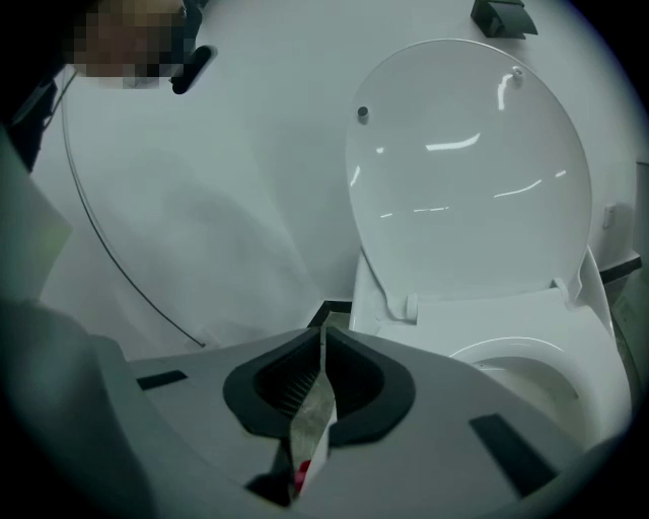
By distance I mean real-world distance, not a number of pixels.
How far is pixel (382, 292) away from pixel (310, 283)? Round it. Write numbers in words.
Sixty-one centimetres

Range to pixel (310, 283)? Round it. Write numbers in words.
Eighty-two centimetres

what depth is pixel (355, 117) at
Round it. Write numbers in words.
Seventeen centimetres

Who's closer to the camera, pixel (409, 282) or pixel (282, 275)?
Pixel (409, 282)

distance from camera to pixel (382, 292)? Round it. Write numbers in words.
Twenty-four centimetres

